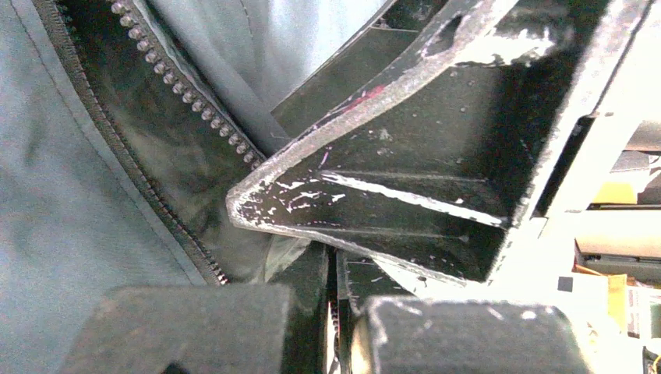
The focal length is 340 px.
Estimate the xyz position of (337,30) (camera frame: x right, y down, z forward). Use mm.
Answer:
(1, -108, 232)

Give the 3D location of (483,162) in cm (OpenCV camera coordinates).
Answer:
(4.0, -0.7, 9.1)

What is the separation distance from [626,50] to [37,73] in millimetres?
176

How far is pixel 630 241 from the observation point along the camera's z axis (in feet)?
11.67

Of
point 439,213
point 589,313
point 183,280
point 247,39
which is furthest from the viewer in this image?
point 589,313

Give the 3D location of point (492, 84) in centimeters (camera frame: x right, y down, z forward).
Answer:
(3.6, -2.4, 7.8)

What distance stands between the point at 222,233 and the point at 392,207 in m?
0.10

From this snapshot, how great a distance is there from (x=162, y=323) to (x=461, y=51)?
0.222 feet

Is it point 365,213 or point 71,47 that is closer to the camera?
point 365,213

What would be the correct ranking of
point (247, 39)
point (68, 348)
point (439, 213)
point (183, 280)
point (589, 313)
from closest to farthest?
1. point (439, 213)
2. point (68, 348)
3. point (183, 280)
4. point (247, 39)
5. point (589, 313)

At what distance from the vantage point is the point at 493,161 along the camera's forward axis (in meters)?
0.09

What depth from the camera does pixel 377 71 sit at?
0.12 m

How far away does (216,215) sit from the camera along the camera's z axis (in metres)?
0.17

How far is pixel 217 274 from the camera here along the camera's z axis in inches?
6.41

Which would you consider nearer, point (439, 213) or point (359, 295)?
point (359, 295)

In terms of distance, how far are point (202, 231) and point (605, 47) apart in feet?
0.53

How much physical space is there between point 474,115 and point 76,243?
147mm

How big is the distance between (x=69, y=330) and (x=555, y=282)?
28.35 inches

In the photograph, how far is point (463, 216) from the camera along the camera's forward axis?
0.296 ft

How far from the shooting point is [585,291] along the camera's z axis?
2.077 feet

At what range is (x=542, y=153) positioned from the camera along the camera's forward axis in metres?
0.07

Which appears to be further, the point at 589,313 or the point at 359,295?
the point at 589,313

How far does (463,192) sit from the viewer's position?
0.09m
